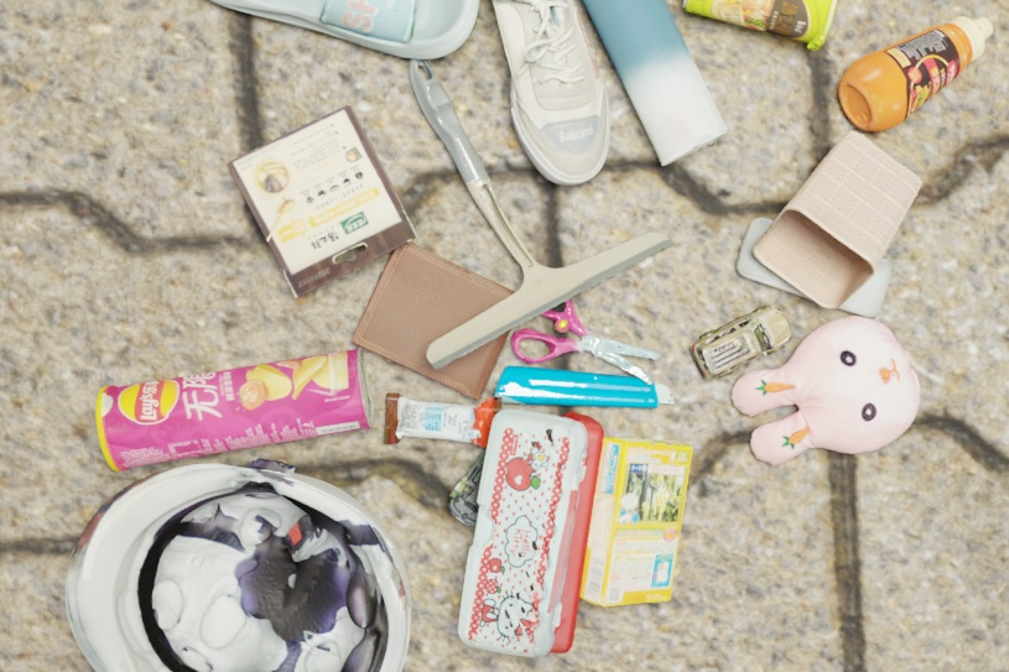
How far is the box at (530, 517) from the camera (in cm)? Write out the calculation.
Edge pixels: (545, 412), (509, 654)
True span across the line of sight ~ 20.4 cm
Span in pixels = sqrt((545 - 509)**2 + (654 - 412)**2) = 245 px
Focal length ~ 1140 px
Distance from the camera = focal length * true span / span in pixels = 1140 * 20.4 / 245 = 94.9 cm
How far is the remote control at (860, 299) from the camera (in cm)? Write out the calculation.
Edge pixels: (741, 243), (886, 294)
True span across the line of sight ~ 13.6 cm
Span in pixels = sqrt((886 - 741)**2 + (294 - 243)**2) = 154 px
Distance from the camera = focal length * true span / span in pixels = 1140 * 13.6 / 154 = 100.7 cm
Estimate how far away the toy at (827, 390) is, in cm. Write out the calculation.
Edge pixels: (750, 448), (919, 379)
True span across the line of sight ~ 16.1 cm
Span in pixels = sqrt((919 - 750)**2 + (448 - 379)**2) = 183 px
Distance from the camera = focal length * true span / span in pixels = 1140 * 16.1 / 183 = 100.3 cm
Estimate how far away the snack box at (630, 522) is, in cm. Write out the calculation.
Edge pixels: (646, 440), (621, 606)
True span across the line of sight ~ 14.3 cm
Span in pixels = sqrt((646 - 621)**2 + (606 - 440)**2) = 168 px
Distance from the camera = focal length * true span / span in pixels = 1140 * 14.3 / 168 = 97.0 cm
